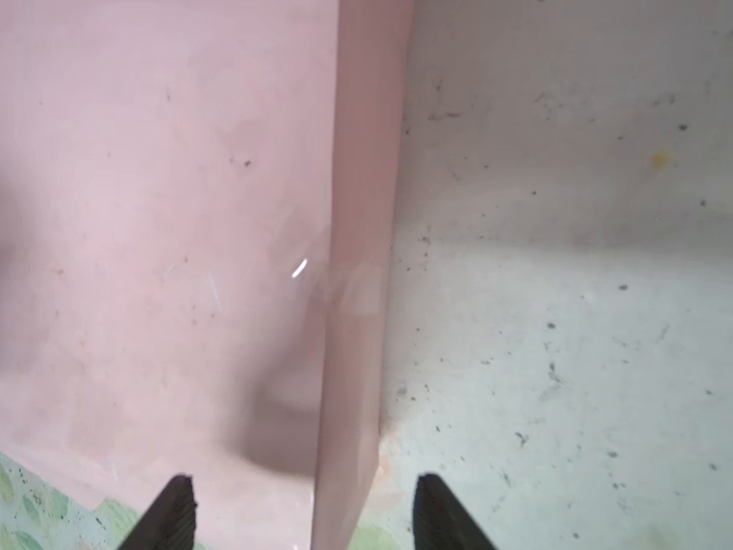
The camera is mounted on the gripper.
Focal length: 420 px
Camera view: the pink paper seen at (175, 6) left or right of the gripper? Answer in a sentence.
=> To bring the tool in line with the pink paper seen at (175, 6), nudge it left.
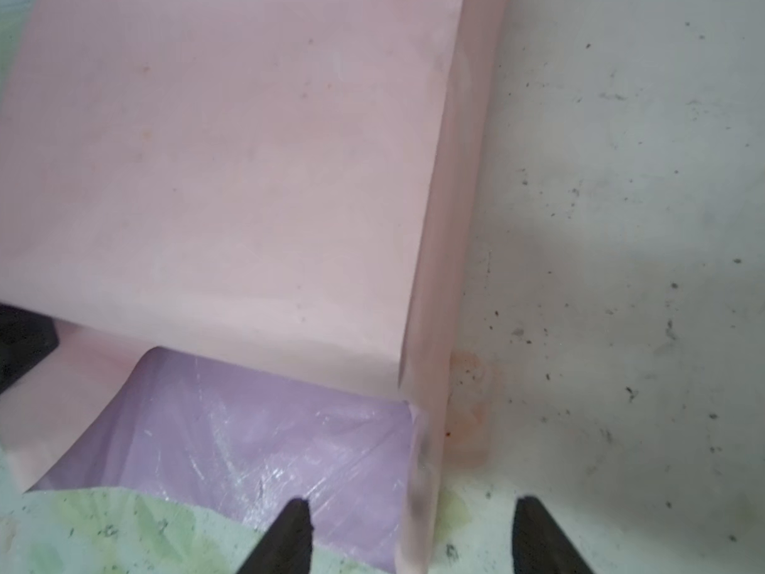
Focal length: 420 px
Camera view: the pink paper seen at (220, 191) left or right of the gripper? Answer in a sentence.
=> To bring the tool in line with the pink paper seen at (220, 191), nudge it left.
